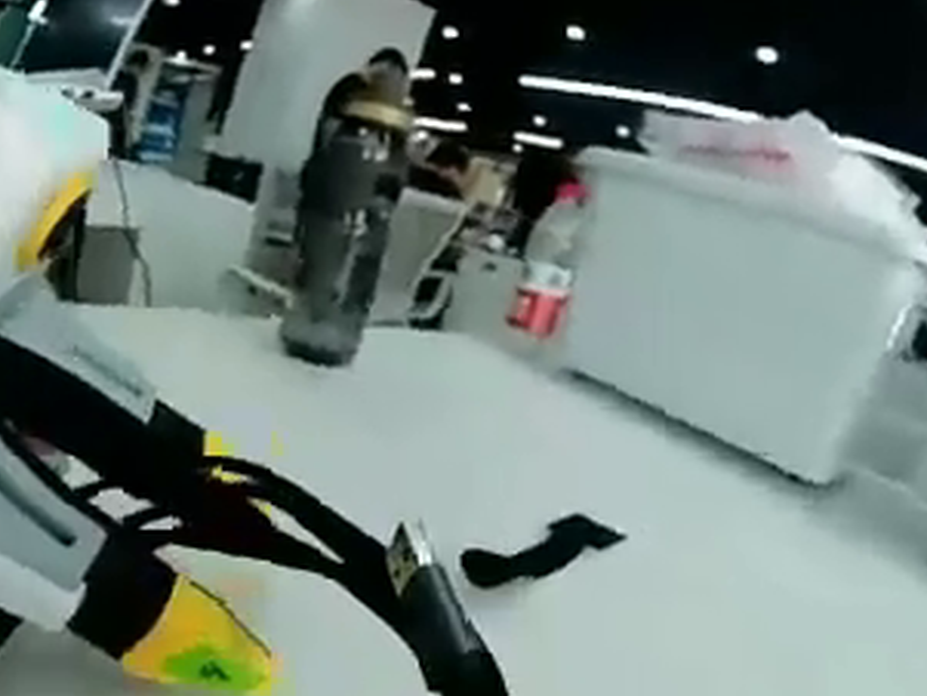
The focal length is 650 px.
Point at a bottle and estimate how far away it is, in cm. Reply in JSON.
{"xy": [540, 306], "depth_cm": 79.9}
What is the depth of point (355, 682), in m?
0.19
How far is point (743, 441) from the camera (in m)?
0.66
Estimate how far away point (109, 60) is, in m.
0.48
